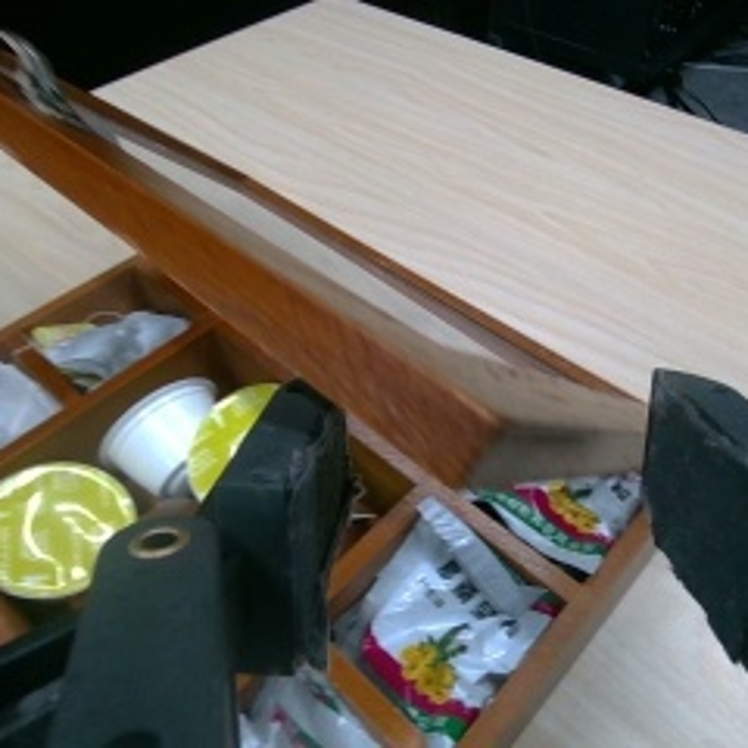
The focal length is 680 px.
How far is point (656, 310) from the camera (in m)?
0.362
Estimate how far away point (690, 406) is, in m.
0.083
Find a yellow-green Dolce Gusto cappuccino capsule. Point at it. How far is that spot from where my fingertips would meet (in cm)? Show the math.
Where the fingertips would meet: pixel (491, 425), depth ≈ 11.2 cm
Yellow-green Dolce Gusto cappuccino capsule: pixel (42, 522), depth ≈ 24.2 cm
Ahead = object depth - fingertip depth = 24.2 - 11.2 = 13.0 cm
Right of the fingertips ≈ -15.1 cm
Down from the fingertips ≈ 4.4 cm
Distance = √(ahead² + right² + down²) = √(13.0² + (-15.1)² + 4.4²) = 20.4 cm
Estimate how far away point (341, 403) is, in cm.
7.6
